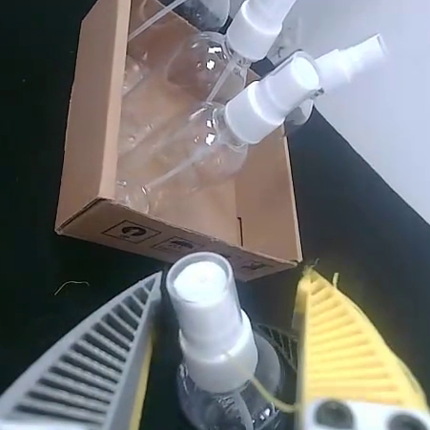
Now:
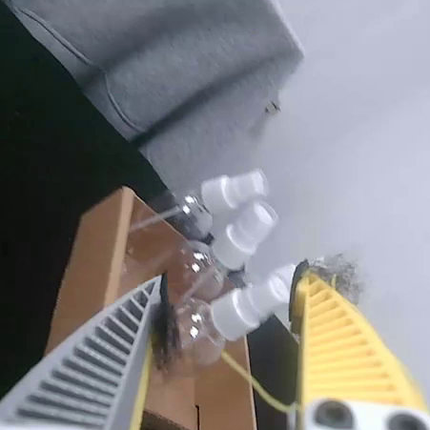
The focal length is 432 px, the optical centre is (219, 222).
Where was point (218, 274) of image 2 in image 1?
[240, 68]
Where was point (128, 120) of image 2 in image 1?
out of view
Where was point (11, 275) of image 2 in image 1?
[11, 98]
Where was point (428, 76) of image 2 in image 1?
out of view
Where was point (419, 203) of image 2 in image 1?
out of view
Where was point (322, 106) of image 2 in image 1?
out of view
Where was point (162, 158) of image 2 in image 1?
out of view
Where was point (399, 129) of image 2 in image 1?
out of view
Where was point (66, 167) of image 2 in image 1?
out of view
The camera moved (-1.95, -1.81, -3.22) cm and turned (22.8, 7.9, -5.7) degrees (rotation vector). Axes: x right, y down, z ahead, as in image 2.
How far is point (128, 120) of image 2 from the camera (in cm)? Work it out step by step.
In image 1: out of view, so can't triangulate
Depth by eye: about 68.2 cm
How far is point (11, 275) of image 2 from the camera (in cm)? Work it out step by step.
In image 1: (11, 98)
Lens distortion: small
With the camera's turn undone = (11, 98) rotated by (-22.8, -7.9, 5.7) degrees = (-52, 247)
Parallax in x = -52 - 11 = -63 px
Pixels from centre = -52 - 219 = -271 px
Depth = (focal length * move right - pixels from centre * move ahead) / parallax = (432 * (-1.95) - (-271) * (-3.22)) / (-63) = (-842.4 - 872.62) / (-63) = -1715.02 / (-63) = 27.2 cm
